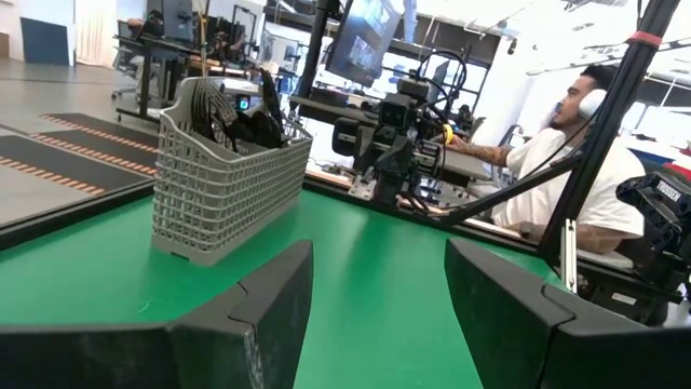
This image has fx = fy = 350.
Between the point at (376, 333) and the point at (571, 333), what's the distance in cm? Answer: About 34.7 cm apart.
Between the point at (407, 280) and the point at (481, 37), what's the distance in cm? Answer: About 504.2 cm apart.
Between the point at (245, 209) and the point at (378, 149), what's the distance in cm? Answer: About 25.3 cm apart.
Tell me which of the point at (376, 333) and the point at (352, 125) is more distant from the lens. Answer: I think the point at (352, 125).
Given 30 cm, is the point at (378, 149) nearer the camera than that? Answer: no
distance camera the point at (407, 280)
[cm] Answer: The point at (407, 280) sits about 50.7 cm away.
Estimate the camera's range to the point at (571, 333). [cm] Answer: Approximately 5.6 cm.
